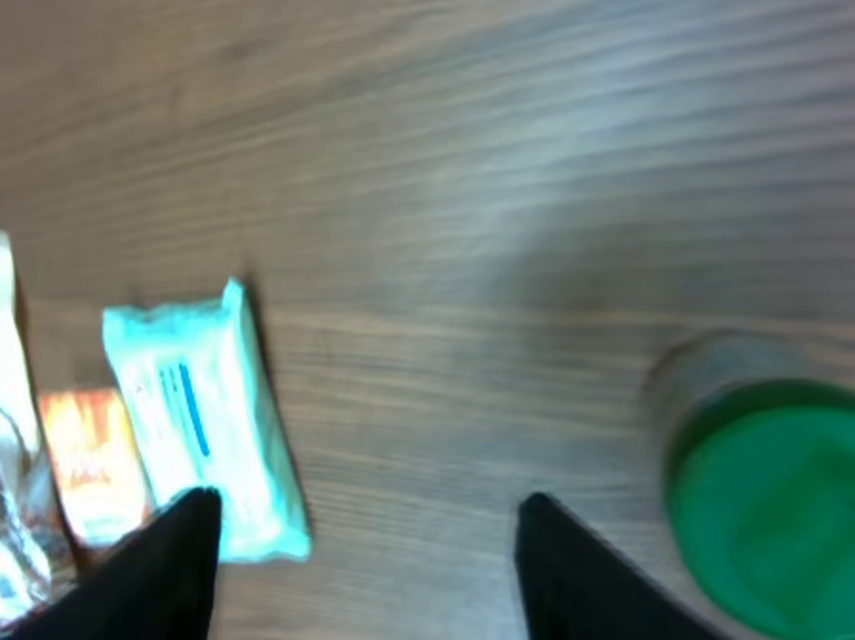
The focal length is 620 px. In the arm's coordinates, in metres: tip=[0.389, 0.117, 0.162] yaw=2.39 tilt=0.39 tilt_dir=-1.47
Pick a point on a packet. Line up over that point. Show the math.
Packet: pixel (181, 347)
Going straight down, the gripper lands at: (498, 313)
Error right in the image ≈ -0.138 m
Error up in the image ≈ -0.022 m
Image right, in the arm's axes = (cos(yaw), sin(yaw)) = (cos(2.39), sin(2.39)) = (-0.731, 0.683)
Image up, in the arm's axes = (-sin(yaw), cos(yaw)) = (-0.683, -0.731)
Move = error right × image right + error up × image up = -0.138 × (-0.731, 0.683) + (-0.022) × (-0.683, -0.731) = (0.116, -0.078) m
Goal = tip + move = (0.389, 0.117) + (0.116, -0.078) = (0.505, 0.039) m
Length of the move = √(0.116² + (-0.078)²) = 0.140 m
Lined up already (within 0.02 m)? 0.140 ≥ 0.02, so no
